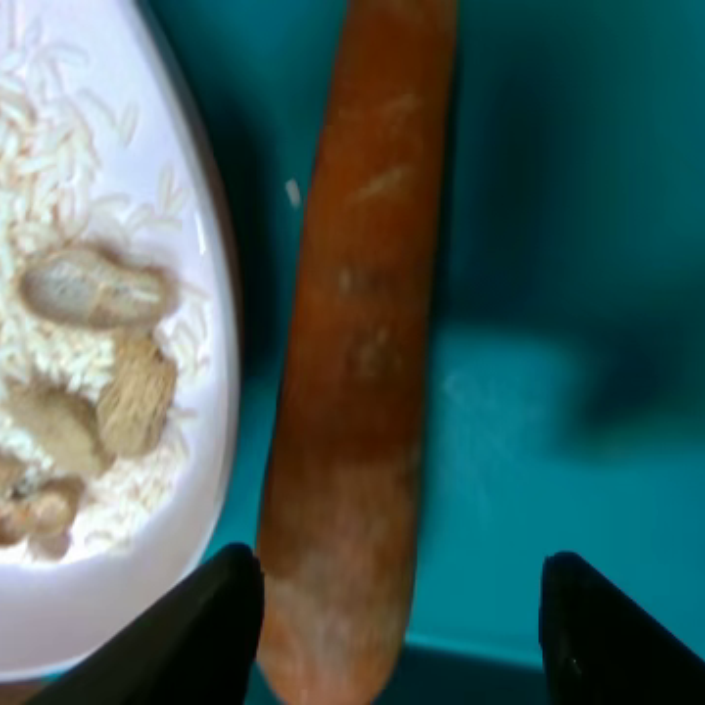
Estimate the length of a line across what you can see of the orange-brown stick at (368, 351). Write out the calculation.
Actual size ≈ 2.1 cm
Edges: (289, 346), (428, 356)
Apparent size = √((428 - 289)² + (356 - 346)²) = 139 px
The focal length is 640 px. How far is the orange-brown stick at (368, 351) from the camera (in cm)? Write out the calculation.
Distance from the camera = focal length · actual size / apparent size = 640 · 2.1 / 139 = 9.7 cm
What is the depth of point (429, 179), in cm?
8.8
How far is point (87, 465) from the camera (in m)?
0.126
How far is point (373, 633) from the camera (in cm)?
10.7
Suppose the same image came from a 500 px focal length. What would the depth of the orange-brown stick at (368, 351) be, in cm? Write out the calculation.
Distance from the camera = focal length · actual size / apparent size = 500 · 2.1 / 139 = 7.6 cm
